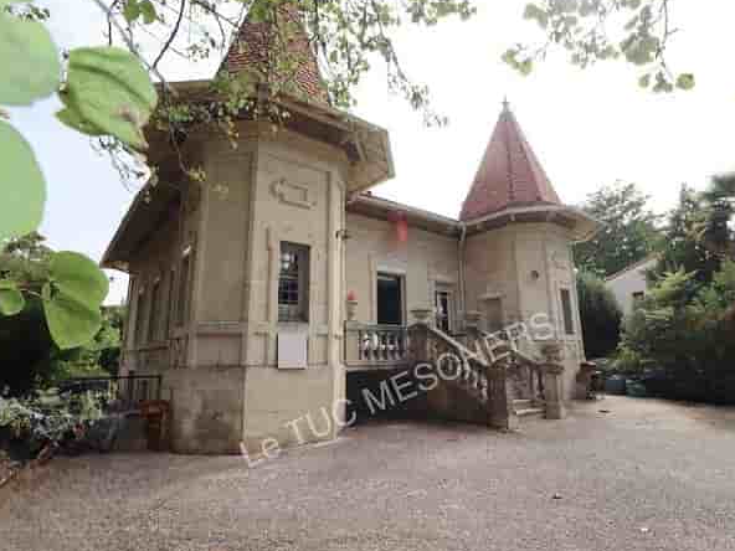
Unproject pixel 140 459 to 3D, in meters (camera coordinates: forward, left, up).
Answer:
(6.66, 3.59, -2.95)

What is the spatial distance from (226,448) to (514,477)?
4.62 metres

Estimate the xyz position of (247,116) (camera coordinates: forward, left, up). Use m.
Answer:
(7.68, 2.20, 2.96)

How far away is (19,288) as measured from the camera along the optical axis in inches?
28.5

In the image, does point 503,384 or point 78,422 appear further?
point 503,384

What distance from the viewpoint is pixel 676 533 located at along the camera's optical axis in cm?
341

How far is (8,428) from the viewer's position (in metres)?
6.40

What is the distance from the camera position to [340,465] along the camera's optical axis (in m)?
5.87

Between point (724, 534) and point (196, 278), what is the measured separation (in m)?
7.88

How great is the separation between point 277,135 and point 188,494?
6.22m

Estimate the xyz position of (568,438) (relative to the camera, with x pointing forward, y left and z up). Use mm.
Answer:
(7164, -3741, -3039)

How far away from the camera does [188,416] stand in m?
7.03

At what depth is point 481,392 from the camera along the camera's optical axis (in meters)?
8.55

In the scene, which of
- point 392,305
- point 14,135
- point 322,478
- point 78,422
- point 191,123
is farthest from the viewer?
point 392,305

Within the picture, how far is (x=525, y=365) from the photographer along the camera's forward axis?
32.9ft

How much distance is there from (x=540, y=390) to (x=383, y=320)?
15.3 ft

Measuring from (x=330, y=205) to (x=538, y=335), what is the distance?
7547 mm

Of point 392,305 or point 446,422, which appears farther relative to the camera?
point 392,305

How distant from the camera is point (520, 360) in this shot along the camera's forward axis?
33.1ft

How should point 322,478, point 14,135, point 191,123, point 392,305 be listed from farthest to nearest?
point 392,305
point 191,123
point 322,478
point 14,135

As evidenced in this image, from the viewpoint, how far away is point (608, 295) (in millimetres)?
19192

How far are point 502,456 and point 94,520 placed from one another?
521 cm

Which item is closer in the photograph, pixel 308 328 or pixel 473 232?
pixel 308 328
